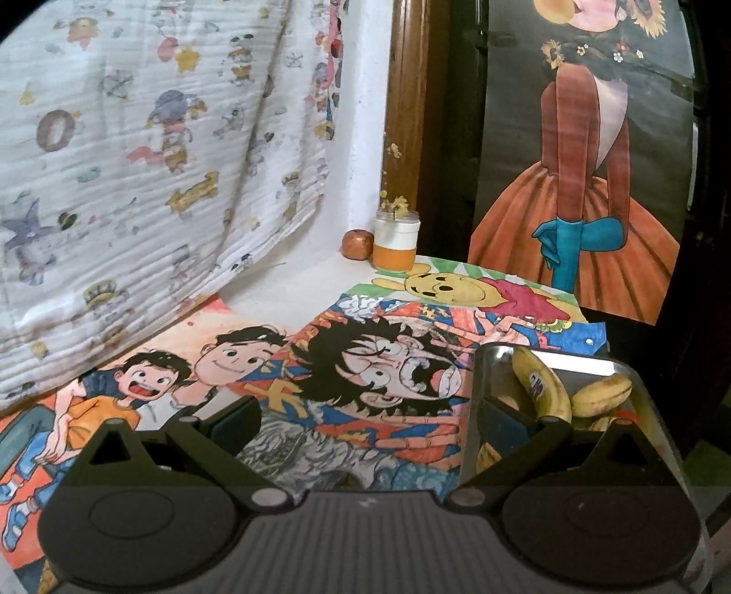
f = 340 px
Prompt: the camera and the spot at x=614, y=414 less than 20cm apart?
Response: Nope.

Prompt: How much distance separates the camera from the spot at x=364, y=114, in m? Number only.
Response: 0.609

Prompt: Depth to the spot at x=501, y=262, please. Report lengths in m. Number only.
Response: 0.826

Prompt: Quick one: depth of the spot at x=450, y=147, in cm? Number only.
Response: 75.9

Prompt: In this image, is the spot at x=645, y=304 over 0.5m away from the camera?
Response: Yep.

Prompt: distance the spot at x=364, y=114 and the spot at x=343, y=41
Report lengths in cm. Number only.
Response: 16.6

